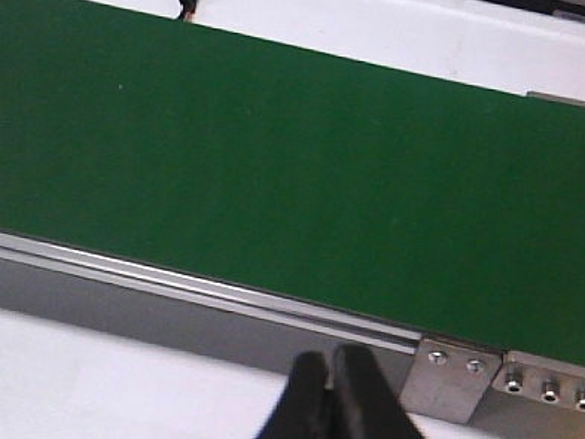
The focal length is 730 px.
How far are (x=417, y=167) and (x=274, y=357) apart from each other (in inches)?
4.36

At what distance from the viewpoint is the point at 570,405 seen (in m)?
0.289

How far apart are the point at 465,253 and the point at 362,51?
0.221 m

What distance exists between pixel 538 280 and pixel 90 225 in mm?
191

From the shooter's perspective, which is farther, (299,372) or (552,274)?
(552,274)

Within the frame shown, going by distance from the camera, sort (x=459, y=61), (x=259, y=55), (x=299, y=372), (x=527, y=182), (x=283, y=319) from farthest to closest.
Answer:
(x=459, y=61), (x=259, y=55), (x=527, y=182), (x=283, y=319), (x=299, y=372)

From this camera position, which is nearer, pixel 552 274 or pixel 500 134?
pixel 552 274

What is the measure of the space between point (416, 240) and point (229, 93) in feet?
0.394

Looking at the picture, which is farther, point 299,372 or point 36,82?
point 36,82

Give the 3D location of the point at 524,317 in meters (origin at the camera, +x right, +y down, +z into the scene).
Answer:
(0.095, 0.040, 0.297)

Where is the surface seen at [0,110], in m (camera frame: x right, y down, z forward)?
(-0.135, -0.050, 0.348)

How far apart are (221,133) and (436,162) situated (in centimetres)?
10.3

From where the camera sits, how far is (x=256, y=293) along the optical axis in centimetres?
30.0

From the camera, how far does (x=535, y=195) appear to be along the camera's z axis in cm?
33.5

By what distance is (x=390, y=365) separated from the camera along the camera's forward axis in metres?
0.314

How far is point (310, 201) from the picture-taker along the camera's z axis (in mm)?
327

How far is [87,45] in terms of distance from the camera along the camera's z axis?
1.236 feet

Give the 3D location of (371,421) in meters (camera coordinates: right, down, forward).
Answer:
(0.010, 0.024, 0.089)

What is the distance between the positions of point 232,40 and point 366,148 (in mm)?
97

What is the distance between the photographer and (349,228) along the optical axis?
31.9 centimetres

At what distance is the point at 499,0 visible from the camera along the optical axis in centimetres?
53.6

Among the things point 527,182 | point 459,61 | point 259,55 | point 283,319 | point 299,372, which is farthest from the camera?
point 459,61

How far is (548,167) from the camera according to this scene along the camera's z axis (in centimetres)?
34.6
